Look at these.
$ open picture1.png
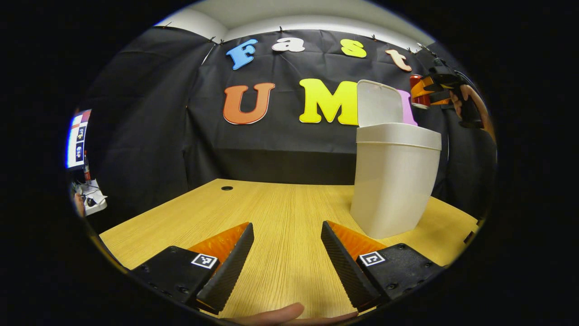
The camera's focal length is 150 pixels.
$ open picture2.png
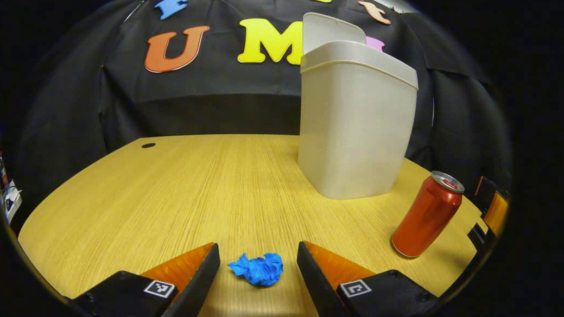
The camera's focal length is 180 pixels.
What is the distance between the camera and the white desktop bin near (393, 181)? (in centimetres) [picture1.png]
21.7 cm.
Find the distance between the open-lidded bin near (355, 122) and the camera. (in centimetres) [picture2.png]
Roughly 23.0 cm from the viewpoint.
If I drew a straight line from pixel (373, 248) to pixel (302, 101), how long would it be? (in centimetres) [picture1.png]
Best guess: 73.0 cm.
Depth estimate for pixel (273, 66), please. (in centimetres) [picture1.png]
I'd estimate 64.9 cm.
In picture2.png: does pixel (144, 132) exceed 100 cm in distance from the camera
no
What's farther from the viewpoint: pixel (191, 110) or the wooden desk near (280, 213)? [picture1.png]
Pixel (191, 110) is deeper.
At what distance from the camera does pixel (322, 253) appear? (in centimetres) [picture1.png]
22.0 cm or so.
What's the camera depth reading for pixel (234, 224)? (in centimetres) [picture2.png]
I'd say 18.9 cm.
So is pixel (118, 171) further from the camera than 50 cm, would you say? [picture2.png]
no
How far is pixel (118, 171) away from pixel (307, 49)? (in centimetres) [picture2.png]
approx 57.7 cm
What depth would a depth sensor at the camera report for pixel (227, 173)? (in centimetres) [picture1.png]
It's roughly 74.9 cm from the lens.
